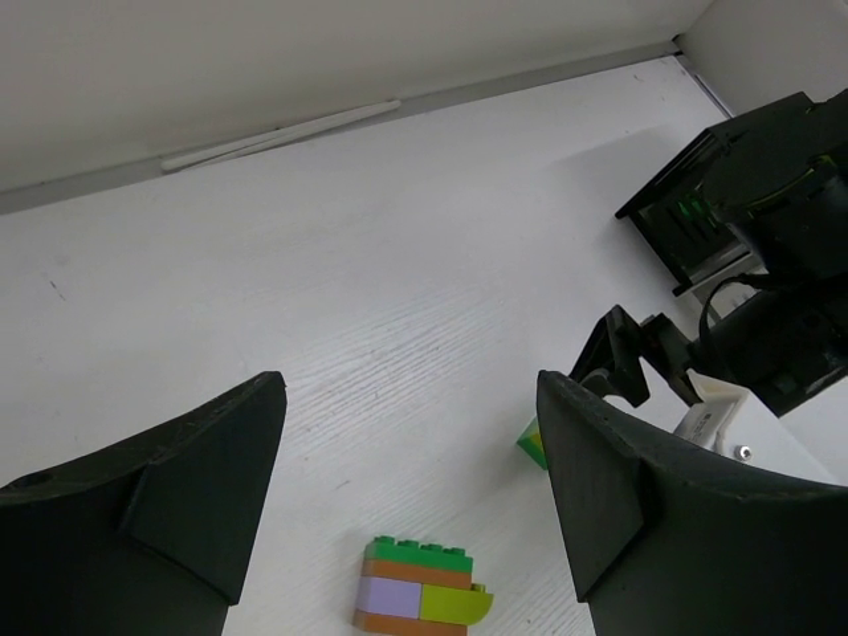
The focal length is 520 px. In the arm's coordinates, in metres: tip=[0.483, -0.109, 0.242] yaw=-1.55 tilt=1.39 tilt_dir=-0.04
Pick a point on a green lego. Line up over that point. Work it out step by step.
Green lego: pixel (384, 549)
Spot straight below the gripper: (312, 505)
Offset right in the picture ≈ 0.044 m
Offset up in the picture ≈ -0.028 m
Picture right, in the arm's axes = (cos(yaw), sin(yaw)) = (cos(-1.55), sin(-1.55)) = (0.021, -1.000)
Picture up, in the arm's axes = (-sin(yaw), cos(yaw)) = (1.000, 0.021)
Move = offset right × picture right + offset up × picture up = 0.044 × (0.021, -1.000) + (-0.028) × (1.000, 0.021) = (-0.027, -0.045) m
New position = tip + move = (0.483, -0.109) + (-0.027, -0.045) = (0.456, -0.154) m
Distance to move = √((-0.027)² + (-0.045)²) = 0.052 m
Lined up already (within 0.02 m)? 0.052 ≥ 0.02, so no
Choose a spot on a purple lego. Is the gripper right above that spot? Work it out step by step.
Purple lego: pixel (387, 596)
Spot straight below the gripper: (312, 505)
Offset right in the picture ≈ 0.047 m
Offset up in the picture ≈ -0.054 m
Picture right, in the arm's axes = (cos(yaw), sin(yaw)) = (cos(-1.55), sin(-1.55)) = (0.021, -1.000)
Picture up, in the arm's axes = (-sin(yaw), cos(yaw)) = (1.000, 0.021)
Move = offset right × picture right + offset up × picture up = 0.047 × (0.021, -1.000) + (-0.054) × (1.000, 0.021) = (-0.053, -0.048) m
New position = tip + move = (0.483, -0.109) + (-0.053, -0.048) = (0.430, -0.157) m
Distance to move = √((-0.053)² + (-0.048)²) = 0.072 m
Lined up (within 0.02 m)? 0.072 ≥ 0.02, so no
